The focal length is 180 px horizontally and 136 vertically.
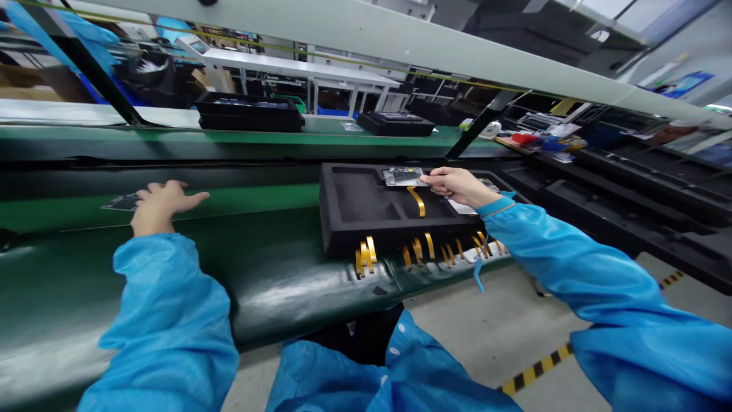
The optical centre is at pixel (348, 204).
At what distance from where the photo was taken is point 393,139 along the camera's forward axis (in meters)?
1.002

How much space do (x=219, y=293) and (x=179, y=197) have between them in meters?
0.243

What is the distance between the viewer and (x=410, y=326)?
0.462 m

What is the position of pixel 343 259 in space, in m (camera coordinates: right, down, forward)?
(-0.013, 0.174, 0.423)

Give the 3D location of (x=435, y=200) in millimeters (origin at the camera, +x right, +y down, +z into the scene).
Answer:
(195, -12, 399)

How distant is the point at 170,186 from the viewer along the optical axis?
0.353m

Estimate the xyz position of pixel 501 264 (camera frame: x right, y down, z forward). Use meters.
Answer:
(0.477, 0.246, 0.553)

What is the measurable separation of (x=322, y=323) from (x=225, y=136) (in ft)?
3.067

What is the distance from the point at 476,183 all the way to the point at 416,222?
0.477 feet

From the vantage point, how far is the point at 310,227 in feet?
1.506

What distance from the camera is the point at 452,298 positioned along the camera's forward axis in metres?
1.116

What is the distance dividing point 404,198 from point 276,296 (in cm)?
35.4

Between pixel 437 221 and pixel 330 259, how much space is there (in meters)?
0.258

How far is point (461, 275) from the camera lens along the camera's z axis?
0.458m

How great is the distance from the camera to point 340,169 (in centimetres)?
39.9

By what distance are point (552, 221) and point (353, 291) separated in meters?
0.383

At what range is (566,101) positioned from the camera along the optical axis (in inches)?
46.11

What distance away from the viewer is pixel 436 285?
0.430 meters
